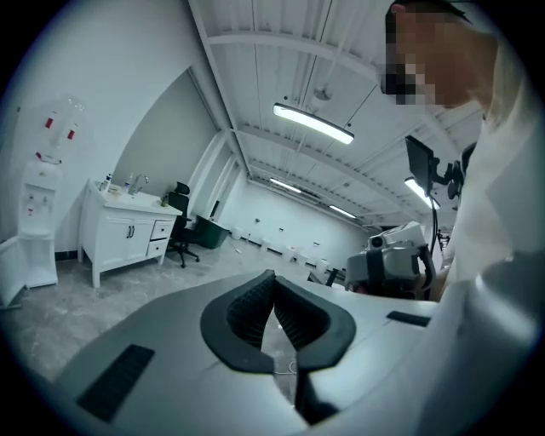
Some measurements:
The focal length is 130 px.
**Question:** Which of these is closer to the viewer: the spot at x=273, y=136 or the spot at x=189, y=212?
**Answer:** the spot at x=189, y=212

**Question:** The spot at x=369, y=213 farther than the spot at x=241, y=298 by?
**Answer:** 9.9 ft

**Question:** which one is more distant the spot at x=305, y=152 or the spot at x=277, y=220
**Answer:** the spot at x=277, y=220

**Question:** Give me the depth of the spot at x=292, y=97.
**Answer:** 4.3 ft

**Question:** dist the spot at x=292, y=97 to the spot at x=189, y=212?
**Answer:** 7.3 ft

